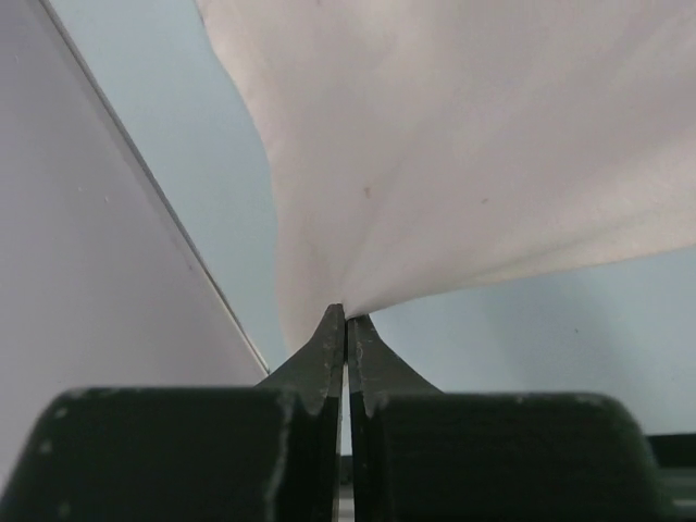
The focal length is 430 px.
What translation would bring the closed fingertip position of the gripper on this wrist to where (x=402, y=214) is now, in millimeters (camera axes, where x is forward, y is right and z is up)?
(46, 25, 40)

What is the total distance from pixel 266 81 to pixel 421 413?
0.688 ft

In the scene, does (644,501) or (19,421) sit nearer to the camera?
(644,501)

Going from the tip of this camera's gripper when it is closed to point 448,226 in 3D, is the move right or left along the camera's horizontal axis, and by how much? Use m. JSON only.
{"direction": "right", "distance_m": 0.045}

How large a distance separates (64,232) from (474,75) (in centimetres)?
28.9

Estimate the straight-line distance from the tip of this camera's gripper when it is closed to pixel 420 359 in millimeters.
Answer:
101

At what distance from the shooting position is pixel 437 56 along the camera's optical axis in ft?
0.54

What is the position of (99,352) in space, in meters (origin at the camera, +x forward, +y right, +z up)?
(0.294, -0.176, -0.062)

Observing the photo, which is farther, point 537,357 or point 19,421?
point 19,421

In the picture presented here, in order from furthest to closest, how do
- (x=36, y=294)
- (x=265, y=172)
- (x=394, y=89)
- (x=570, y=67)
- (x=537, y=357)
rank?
1. (x=36, y=294)
2. (x=265, y=172)
3. (x=537, y=357)
4. (x=394, y=89)
5. (x=570, y=67)

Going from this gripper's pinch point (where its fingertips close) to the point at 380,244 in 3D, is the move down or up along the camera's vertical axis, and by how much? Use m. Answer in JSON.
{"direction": "up", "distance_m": 0.027}

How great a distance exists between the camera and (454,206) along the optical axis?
0.18 m

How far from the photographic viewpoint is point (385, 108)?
18.4cm

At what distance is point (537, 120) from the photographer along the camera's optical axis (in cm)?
16.0

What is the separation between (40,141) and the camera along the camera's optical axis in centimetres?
30.0

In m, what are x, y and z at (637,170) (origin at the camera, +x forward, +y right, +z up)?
(0.152, 0.103, 0.034)

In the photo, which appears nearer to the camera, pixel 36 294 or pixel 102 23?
pixel 102 23

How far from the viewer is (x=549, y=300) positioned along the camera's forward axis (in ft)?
0.63

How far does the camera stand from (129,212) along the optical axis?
1.079ft

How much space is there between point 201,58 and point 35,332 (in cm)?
20.1

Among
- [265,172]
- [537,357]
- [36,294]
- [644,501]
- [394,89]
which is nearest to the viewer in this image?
[644,501]

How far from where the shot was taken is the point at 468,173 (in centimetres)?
17.7

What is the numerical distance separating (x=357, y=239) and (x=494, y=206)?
68 millimetres

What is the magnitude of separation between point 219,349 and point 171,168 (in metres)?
0.15

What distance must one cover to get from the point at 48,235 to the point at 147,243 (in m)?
0.07

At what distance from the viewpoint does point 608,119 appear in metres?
0.15

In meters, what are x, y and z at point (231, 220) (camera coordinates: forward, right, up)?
(0.260, -0.074, 0.027)
